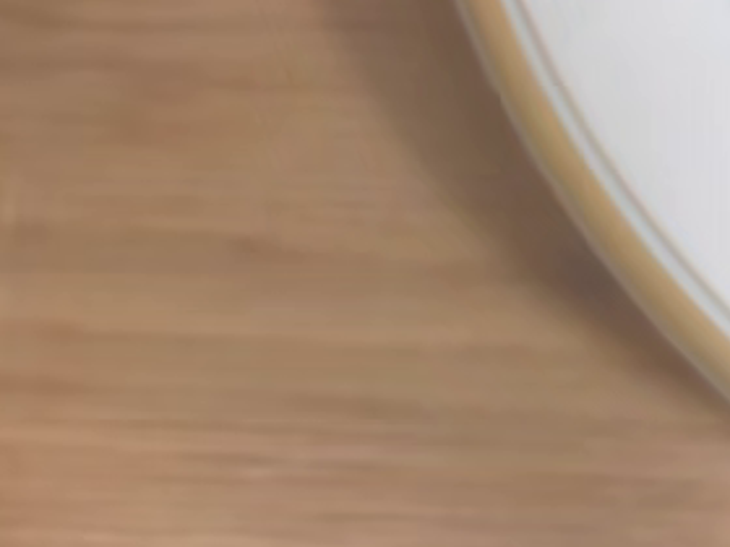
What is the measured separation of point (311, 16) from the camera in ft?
0.61

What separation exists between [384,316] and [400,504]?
0.02m

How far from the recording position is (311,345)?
0.18 m

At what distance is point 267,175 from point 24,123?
2.9cm

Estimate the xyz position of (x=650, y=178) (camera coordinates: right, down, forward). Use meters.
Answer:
(0.032, -0.011, 0.173)

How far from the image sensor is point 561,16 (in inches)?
6.90

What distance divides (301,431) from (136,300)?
2.5cm

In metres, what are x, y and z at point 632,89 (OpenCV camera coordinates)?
(0.030, -0.020, 0.174)

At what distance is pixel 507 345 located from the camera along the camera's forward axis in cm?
18.2

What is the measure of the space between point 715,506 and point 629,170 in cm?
4.1

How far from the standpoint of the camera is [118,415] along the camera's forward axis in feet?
0.60

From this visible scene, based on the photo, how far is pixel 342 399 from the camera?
18.3cm

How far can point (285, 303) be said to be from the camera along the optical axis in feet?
0.60

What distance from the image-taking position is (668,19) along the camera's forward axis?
17.6 centimetres

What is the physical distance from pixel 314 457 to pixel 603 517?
35 mm

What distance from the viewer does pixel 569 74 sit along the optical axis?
0.574 ft

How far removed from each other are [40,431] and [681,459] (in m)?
0.07

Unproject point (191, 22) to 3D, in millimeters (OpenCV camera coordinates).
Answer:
(-20, -29, 188)
